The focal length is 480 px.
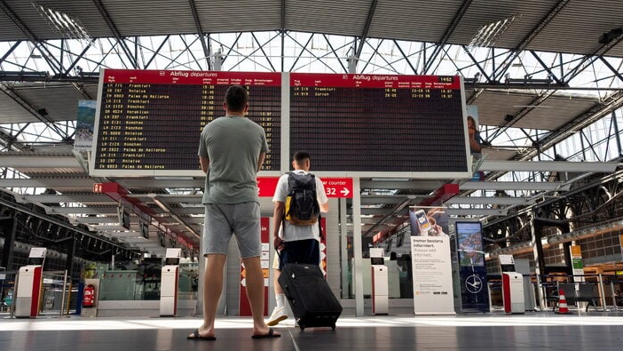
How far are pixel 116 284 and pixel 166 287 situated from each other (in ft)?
7.65

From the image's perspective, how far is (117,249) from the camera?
4569 cm

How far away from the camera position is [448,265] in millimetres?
10132

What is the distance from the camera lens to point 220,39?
16.1 meters

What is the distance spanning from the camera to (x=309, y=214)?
4344mm

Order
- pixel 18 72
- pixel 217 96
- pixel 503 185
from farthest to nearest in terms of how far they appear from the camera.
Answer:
pixel 503 185
pixel 18 72
pixel 217 96

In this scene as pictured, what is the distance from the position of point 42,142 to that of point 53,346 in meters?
21.2

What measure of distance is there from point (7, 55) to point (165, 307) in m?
9.33

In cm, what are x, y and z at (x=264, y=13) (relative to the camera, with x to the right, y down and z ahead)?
(-142, -490, 1448)

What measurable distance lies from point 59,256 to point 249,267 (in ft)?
110

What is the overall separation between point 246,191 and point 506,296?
9.59m

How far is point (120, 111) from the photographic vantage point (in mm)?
10009

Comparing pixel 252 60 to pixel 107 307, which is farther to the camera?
pixel 252 60

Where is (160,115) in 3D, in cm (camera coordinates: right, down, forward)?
(-318, -125, 998)

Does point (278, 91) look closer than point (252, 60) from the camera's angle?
Yes

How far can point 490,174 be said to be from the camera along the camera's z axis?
91.4 ft

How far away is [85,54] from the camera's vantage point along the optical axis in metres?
15.7

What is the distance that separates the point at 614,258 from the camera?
2288 centimetres

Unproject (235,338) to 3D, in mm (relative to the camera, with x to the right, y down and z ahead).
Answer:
(-520, 1112, 3241)

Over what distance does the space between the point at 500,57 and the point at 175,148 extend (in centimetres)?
1157

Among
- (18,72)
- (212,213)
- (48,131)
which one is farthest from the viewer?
(48,131)

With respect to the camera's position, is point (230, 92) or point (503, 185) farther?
point (503, 185)

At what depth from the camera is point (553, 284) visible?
1424 centimetres
